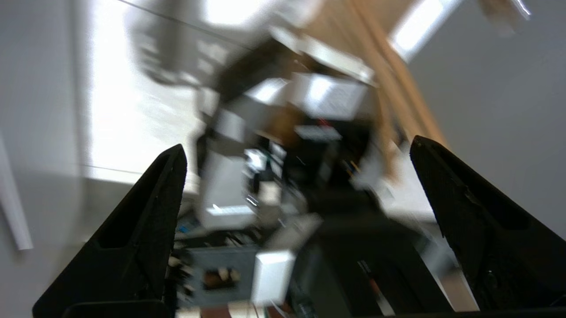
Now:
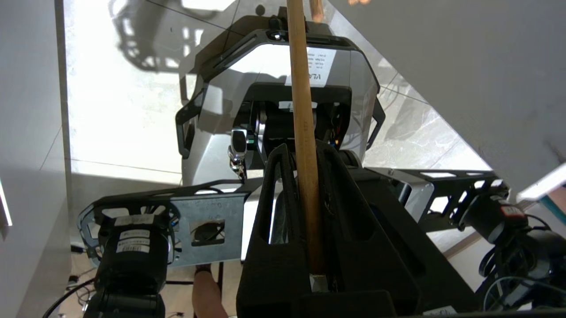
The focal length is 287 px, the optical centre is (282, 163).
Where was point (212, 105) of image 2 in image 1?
[227, 129]
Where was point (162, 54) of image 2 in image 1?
[178, 69]
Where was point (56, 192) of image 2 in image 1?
[73, 201]
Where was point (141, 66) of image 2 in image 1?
[156, 79]
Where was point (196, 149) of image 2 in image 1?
[210, 169]
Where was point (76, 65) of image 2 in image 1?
[91, 79]
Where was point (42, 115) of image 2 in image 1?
[58, 133]
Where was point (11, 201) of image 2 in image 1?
[27, 227]
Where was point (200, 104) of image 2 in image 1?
[215, 128]
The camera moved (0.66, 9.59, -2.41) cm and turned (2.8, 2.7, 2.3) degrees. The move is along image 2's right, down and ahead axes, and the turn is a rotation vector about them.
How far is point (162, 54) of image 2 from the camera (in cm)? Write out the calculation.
In image 1: (178, 69)
Lens distortion: small
Corrected for the turn = (178, 69) rotated by (-2.8, -2.7, -2.3) degrees = (161, 87)
Shift in y = 87 - 54 = 33 px
Pixels from centre = 87 - 163 = -76 px
Depth = (focal length * move down - pixels from centre * move ahead) / shift = (287 * 9.59 - (-76) * (-2.41)) / 33 = (2752.33 - 183.16) / 33 = 2569.17 / 33 = 77.9 cm
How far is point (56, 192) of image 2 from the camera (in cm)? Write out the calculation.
In image 1: (73, 201)
Lens distortion: small
Corrected for the turn = (73, 201) rotated by (-2.8, -2.7, -2.3) degrees = (52, 226)
Shift in y = 226 - 192 = 34 px
Pixels from centre = 226 - 163 = 63 px
Depth = (focal length * move down - pixels from centre * move ahead) / shift = (287 * 9.59 - 63 * (-2.41)) / 34 = (2752.33 - (-151.83)) / 34 = 2904.16 / 34 = 85.4 cm
